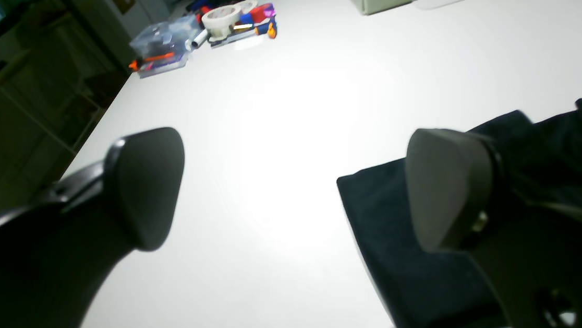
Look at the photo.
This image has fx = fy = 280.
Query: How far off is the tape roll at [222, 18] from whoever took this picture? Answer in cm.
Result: 79.2
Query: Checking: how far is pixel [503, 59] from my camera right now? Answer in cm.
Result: 39.4
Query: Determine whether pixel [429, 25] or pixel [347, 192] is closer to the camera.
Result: pixel [347, 192]
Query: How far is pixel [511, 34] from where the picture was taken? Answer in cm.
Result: 42.6
